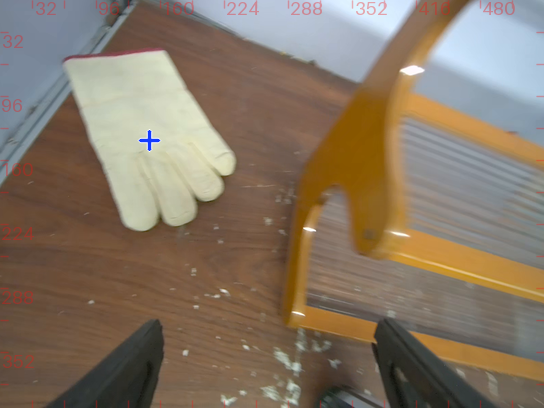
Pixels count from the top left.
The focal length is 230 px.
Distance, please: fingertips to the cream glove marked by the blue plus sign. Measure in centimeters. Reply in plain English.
It measures 25.7 cm.

